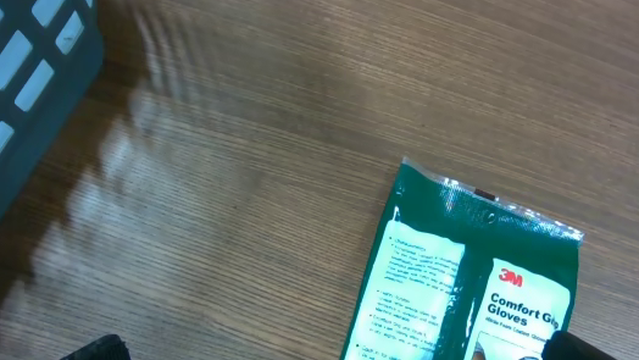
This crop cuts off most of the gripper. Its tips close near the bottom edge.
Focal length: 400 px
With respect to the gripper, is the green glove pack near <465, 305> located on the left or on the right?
Right.

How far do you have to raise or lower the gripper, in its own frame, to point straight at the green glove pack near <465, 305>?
Down by 8.1 centimetres.

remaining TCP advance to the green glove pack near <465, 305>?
Roughly 12.0 centimetres.

